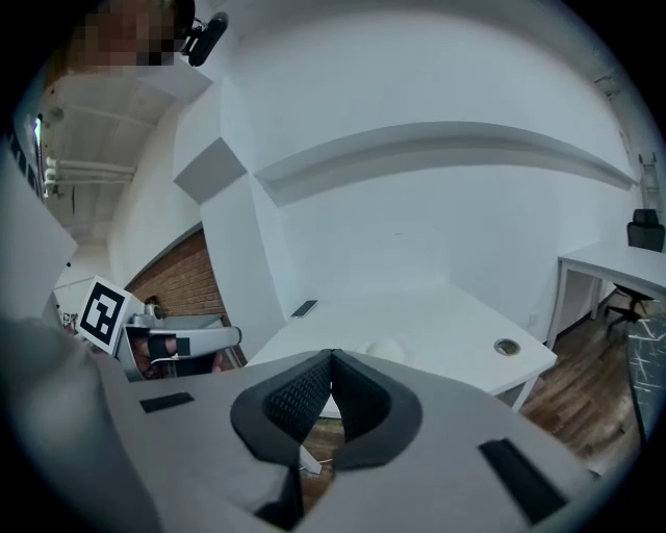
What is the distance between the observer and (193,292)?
1025 mm

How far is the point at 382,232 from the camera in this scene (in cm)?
70.9

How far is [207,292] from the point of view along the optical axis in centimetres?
98.2

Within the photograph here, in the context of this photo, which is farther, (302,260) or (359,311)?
(302,260)

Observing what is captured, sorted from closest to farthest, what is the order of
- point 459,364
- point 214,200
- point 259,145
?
1. point 459,364
2. point 259,145
3. point 214,200

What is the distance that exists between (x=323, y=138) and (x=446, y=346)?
81.8 cm

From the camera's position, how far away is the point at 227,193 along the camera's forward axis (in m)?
0.622

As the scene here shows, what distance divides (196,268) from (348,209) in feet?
3.837

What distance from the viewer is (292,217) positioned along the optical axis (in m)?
0.775

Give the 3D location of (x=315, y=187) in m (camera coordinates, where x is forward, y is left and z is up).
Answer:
(0.725, 0.093, 0.393)

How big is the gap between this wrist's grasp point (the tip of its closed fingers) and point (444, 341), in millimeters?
395

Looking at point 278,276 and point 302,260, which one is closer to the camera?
point 278,276

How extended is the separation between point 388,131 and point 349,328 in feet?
2.592

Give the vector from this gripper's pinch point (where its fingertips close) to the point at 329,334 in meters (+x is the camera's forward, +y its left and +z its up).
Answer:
(0.405, 0.011, -0.176)

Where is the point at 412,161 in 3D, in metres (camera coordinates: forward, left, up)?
(0.615, -0.367, 0.498)

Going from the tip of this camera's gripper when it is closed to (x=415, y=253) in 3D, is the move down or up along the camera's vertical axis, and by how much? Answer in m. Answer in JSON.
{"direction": "up", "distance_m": 0.119}

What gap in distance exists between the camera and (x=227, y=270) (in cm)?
70.1

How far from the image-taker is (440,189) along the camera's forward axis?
2.017 feet

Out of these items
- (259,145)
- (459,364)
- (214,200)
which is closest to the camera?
(459,364)

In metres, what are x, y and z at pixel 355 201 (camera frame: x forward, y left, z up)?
(0.705, -0.098, 0.311)

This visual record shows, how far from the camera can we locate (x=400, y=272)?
2.384 ft

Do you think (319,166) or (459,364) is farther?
(319,166)

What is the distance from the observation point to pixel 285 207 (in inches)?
30.40

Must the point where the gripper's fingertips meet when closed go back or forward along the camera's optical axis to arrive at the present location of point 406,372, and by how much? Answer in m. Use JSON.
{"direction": "back", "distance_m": 0.031}

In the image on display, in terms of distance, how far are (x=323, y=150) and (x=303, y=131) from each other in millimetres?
119

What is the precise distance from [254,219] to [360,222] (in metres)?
0.479

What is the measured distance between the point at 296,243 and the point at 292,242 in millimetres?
19
